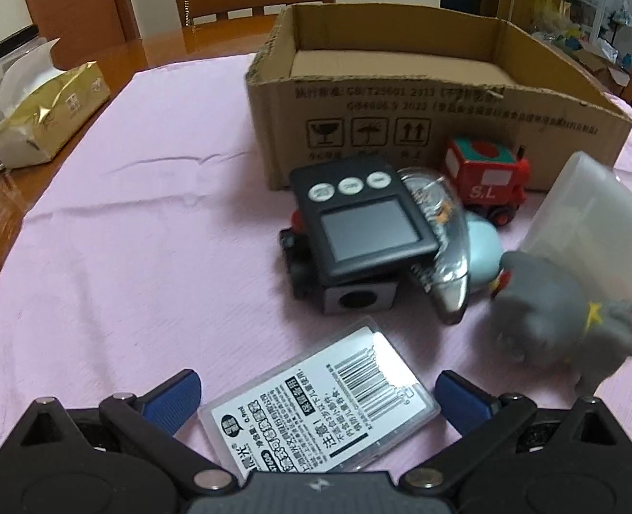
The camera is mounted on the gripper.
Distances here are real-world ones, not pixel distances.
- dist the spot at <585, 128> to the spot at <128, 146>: 35.6 centimeters
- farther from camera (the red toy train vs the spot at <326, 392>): The red toy train
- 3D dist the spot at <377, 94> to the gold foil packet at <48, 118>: 32.9 centimeters
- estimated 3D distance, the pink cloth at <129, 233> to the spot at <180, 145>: 9.6 centimeters
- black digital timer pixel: <362, 219>
